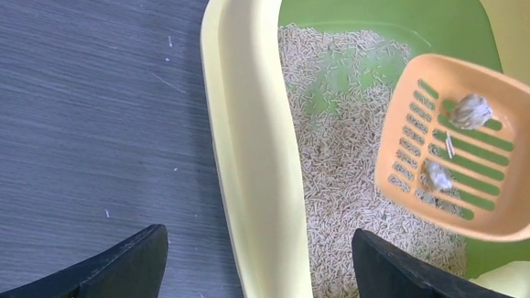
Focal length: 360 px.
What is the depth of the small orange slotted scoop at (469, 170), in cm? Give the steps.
Physical span ≈ 10.5 cm
Opposite edges: (452, 229), (499, 72)
Span in pixels = √((499 - 452)² + (229 - 72)²) = 164 px
Distance from the camera = focal length × physical span / span in pixels = 360 × 10.5 / 164 = 23.0 cm
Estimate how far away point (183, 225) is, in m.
0.319
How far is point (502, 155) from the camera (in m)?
0.230
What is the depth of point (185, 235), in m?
0.318
